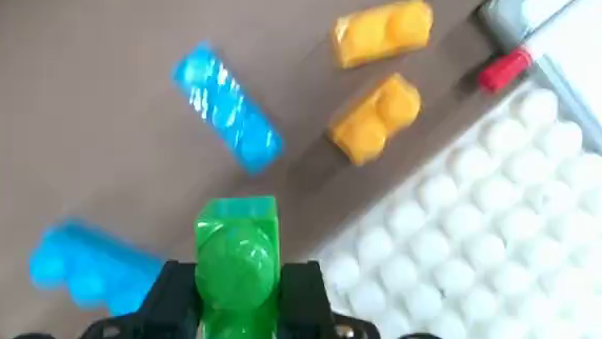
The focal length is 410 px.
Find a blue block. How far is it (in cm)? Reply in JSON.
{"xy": [203, 78], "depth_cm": 27.6}
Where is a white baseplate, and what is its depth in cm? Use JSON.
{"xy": [479, 255], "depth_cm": 31.2}
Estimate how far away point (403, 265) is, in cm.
31.3
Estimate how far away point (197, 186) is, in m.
0.341
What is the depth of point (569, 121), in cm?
30.1
